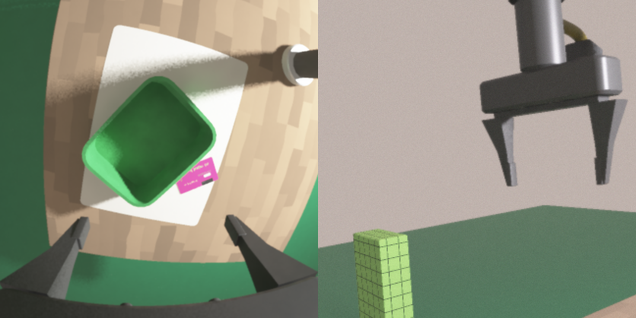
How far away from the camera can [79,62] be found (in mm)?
338

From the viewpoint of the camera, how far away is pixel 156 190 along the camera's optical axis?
1.192 ft

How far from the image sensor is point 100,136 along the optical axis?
38.0 centimetres

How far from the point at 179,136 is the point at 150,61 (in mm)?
147

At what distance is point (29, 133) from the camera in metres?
0.965

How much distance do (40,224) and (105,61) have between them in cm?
117.5

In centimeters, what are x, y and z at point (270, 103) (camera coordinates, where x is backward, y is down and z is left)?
(-39.3, -11.5, -23.4)

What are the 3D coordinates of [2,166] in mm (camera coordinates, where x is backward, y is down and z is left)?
(-1002, 43, 905)

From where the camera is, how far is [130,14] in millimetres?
319

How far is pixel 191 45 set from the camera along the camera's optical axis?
0.346 metres

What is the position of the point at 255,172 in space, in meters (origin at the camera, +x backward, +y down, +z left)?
(-0.438, 0.029, -0.213)

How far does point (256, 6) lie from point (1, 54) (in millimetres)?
1164

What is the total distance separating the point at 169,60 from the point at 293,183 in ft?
1.347

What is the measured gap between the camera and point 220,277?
4.652ft

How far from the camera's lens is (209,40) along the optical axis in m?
0.346

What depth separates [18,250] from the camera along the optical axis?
119.8 cm
